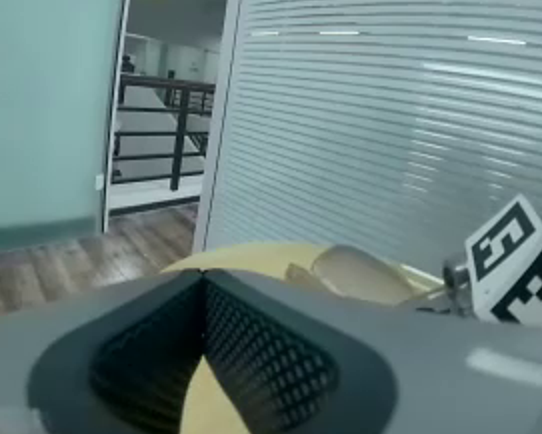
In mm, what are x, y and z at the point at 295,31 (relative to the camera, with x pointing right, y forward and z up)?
(81, 673, 456)

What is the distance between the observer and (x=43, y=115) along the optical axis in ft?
3.649

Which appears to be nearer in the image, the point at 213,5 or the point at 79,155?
the point at 79,155

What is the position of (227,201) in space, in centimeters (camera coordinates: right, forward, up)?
(-13.2, 93.6, 4.6)

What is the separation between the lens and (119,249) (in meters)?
1.649

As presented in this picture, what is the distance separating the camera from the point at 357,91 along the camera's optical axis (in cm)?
64.6

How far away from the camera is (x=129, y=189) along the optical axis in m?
2.043

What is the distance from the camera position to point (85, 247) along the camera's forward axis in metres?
1.551

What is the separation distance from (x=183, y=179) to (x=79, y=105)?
1.312m

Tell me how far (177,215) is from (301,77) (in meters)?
1.743

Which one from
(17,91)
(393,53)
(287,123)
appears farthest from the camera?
(17,91)

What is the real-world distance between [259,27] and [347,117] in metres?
0.351

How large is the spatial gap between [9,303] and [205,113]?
1.833 metres

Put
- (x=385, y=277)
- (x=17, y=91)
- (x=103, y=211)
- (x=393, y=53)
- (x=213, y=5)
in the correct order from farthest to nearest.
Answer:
(x=213, y=5) > (x=103, y=211) > (x=17, y=91) > (x=393, y=53) > (x=385, y=277)

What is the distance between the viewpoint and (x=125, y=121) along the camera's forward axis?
1.793 m

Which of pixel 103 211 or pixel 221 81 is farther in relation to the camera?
pixel 103 211

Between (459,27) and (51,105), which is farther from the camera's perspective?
(51,105)

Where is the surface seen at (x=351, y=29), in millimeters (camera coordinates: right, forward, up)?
(204, 606, 408)

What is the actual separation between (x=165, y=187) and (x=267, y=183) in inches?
66.98

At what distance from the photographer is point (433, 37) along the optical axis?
529mm

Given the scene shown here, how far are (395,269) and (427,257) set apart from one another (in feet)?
0.822

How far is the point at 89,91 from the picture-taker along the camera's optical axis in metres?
1.240

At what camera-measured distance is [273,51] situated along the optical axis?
72.0cm
